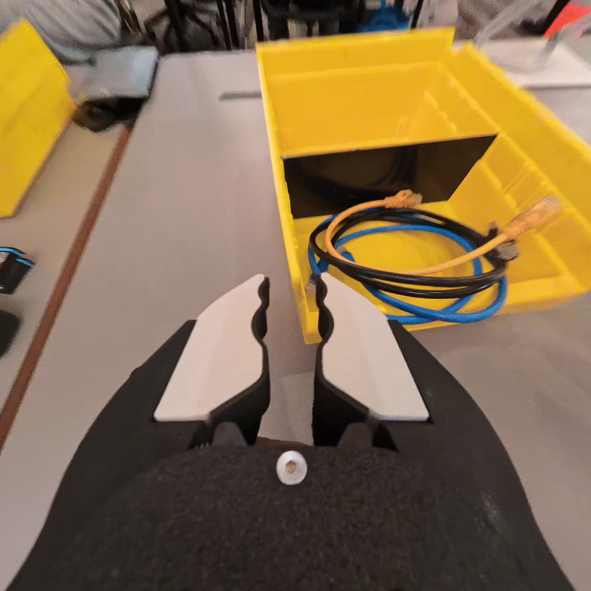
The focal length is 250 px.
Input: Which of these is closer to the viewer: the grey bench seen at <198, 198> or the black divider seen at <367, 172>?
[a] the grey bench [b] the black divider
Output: [b] the black divider
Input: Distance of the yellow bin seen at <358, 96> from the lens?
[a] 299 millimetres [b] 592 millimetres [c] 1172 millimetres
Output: [a] 299 millimetres
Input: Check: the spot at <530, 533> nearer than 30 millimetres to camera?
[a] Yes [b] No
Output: [b] No
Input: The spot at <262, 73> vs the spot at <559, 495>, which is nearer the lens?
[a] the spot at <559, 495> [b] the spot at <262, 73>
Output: [a] the spot at <559, 495>
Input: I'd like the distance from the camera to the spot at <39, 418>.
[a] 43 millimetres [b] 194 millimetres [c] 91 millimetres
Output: [b] 194 millimetres
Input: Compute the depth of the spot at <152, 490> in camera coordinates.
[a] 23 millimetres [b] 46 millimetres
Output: [b] 46 millimetres
